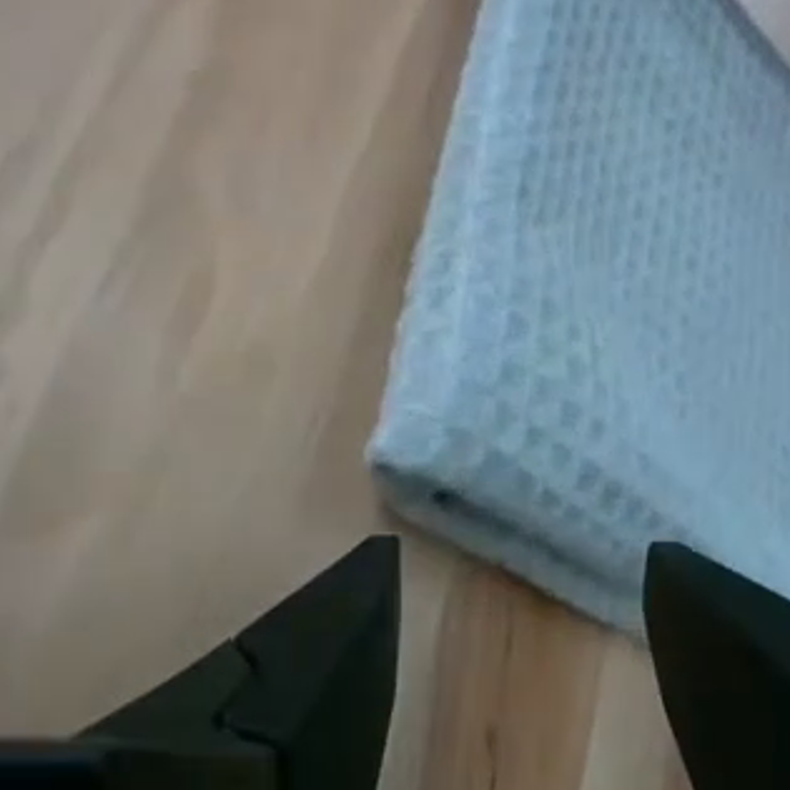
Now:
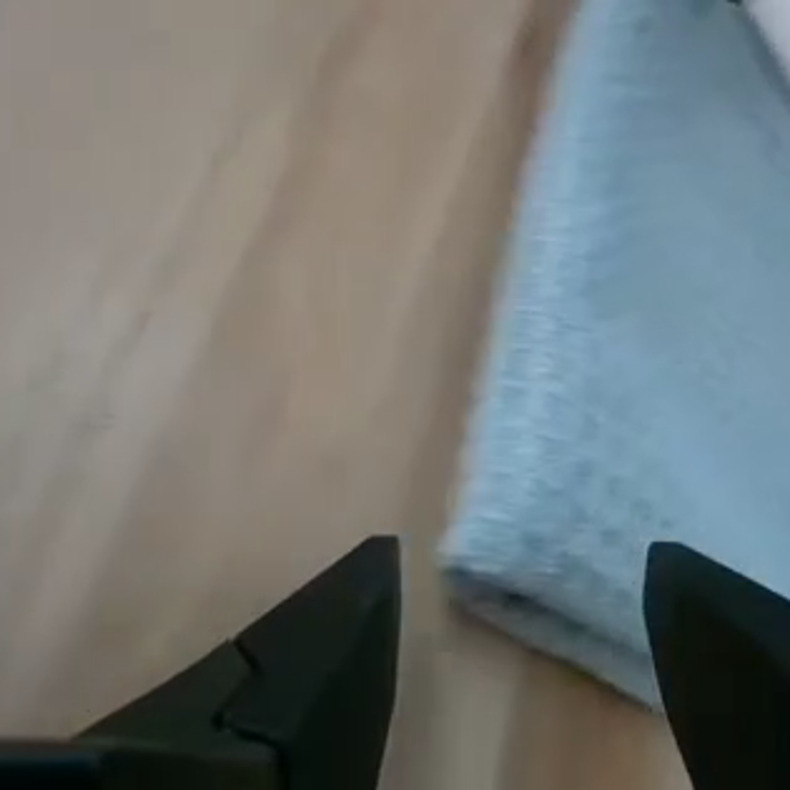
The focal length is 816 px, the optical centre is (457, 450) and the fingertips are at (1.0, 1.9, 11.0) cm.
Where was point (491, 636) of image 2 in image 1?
[422, 539]
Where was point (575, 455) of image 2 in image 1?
[503, 354]
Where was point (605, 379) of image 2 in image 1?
[537, 282]
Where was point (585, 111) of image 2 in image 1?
[522, 17]
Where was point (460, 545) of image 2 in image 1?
[386, 439]
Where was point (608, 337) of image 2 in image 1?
[542, 242]
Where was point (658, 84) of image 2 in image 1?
out of view
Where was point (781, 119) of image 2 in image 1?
[729, 41]
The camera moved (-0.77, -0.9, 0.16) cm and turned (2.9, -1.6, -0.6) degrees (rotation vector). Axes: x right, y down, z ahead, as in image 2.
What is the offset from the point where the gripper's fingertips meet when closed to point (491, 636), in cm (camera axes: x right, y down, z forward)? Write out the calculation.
Same point in image 1: (422, 539)
Lens distortion: small
With the camera's turn undone = (422, 539) rotated by (-2.9, 1.6, 0.6) degrees = (443, 581)
Shift in y = 581 - 636 = -55 px
Pixels from centre = 581 - 450 = 131 px
Depth = (focal length * move down - pixels from centre * move ahead) / shift = (816 * (-0.9) - 131 * 0.16) / (-55) = (-734.4 - 20.96) / (-55) = -755.36 / (-55) = 13.7 cm
Right of the camera = (x - centre x) * depth / focal length = (491 - 457) * 13.7 / 816 = 0.6 cm
Down from the camera = (y - centre y) * depth / focal length = (636 - 450) * 13.7 / 816 = 3.1 cm
Offset = (right, down, depth) - fingertips = (0.6, 3.1, 13.7) - (1.0, 1.9, 11.0) = (-0.4, 1.2, 2.7) cm
Would closing now pinch that exact spot? no
